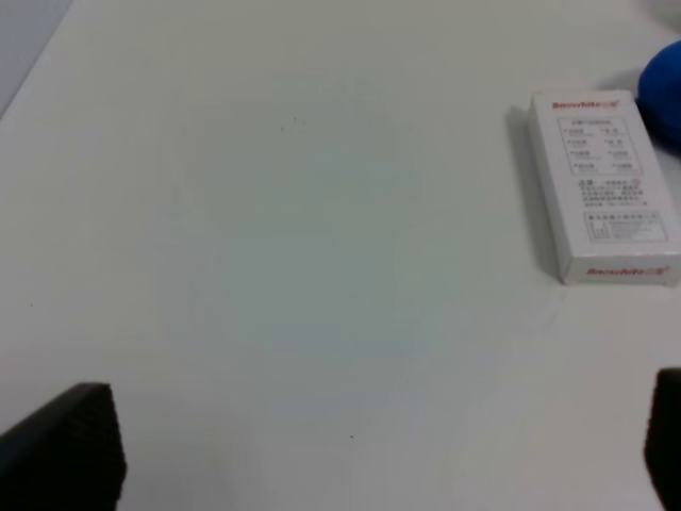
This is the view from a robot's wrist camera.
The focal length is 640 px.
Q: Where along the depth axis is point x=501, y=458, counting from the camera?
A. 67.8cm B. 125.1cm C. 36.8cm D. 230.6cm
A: C.
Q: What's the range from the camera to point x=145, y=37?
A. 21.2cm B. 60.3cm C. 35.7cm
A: B.
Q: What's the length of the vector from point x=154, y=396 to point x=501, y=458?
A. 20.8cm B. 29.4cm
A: A.
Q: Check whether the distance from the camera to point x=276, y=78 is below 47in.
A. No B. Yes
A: B.
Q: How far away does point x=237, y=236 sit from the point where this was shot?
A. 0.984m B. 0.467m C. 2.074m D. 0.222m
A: B.
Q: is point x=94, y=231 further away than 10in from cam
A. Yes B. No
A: A.
